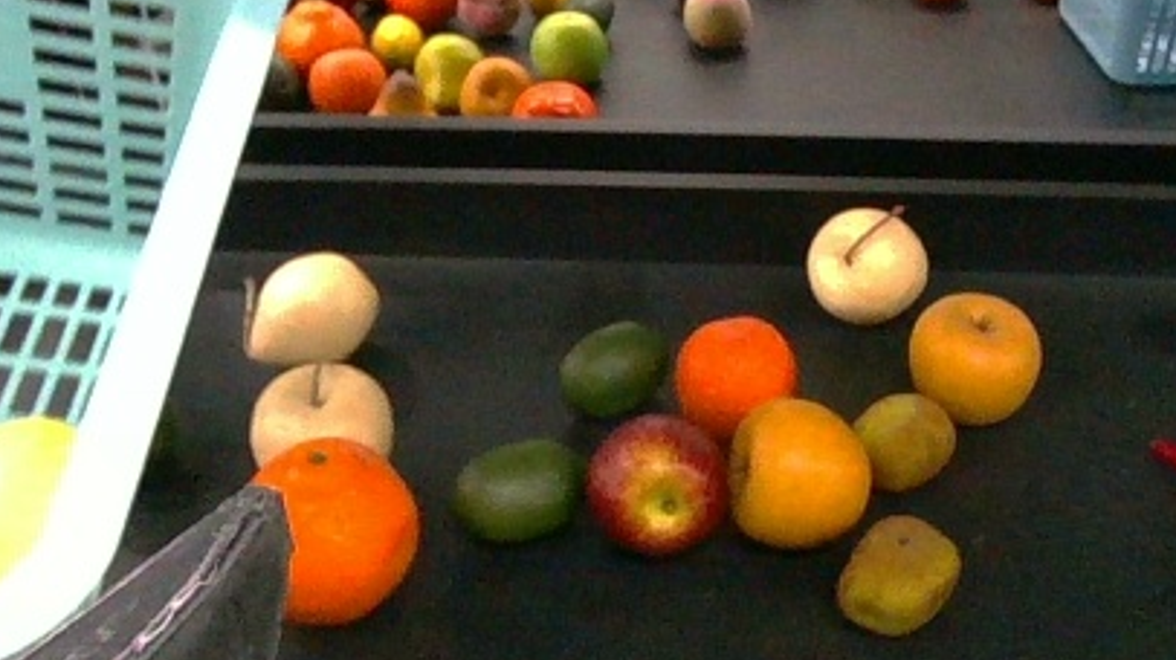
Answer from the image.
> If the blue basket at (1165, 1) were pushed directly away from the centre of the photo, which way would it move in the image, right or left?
right
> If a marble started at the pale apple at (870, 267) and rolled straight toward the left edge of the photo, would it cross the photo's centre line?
yes
